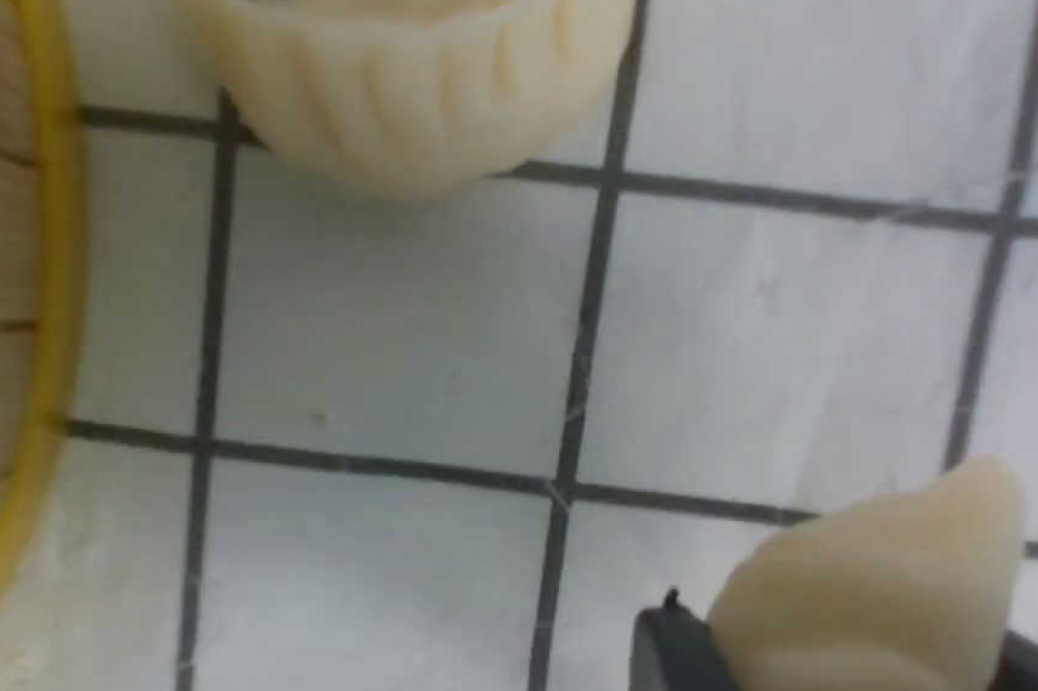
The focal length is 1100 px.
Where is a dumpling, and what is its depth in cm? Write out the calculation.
Pixel: (401, 84)
Endpoints: (228, 87), (611, 80)
Size in the image = sqrt((611 - 228)^2 + (87 - 80)^2) = 383 px
Physical size ≈ 4.9 cm
Distance = focal length * physical size / size in the image = 1100 * 4.9 / 383 = 14.1 cm
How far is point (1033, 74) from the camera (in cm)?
13.8
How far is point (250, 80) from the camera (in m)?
0.139
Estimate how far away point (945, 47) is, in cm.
13.8
